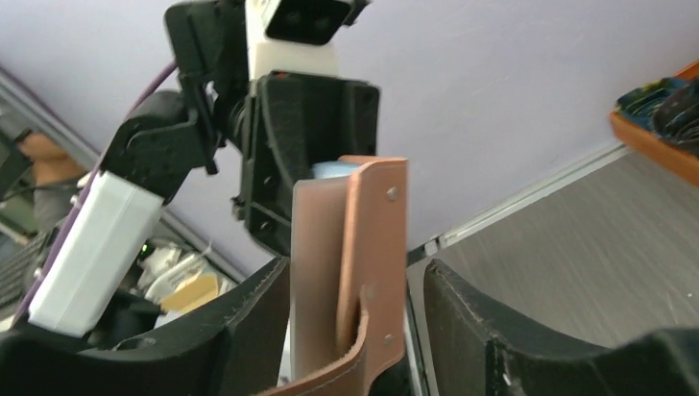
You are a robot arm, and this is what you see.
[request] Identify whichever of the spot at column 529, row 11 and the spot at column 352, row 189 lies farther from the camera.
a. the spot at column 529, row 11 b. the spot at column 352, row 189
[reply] a
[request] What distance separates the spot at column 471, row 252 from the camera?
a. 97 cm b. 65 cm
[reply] b
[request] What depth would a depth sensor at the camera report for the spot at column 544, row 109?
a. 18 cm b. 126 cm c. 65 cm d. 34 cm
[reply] c
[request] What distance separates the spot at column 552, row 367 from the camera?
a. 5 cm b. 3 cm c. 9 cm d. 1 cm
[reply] a
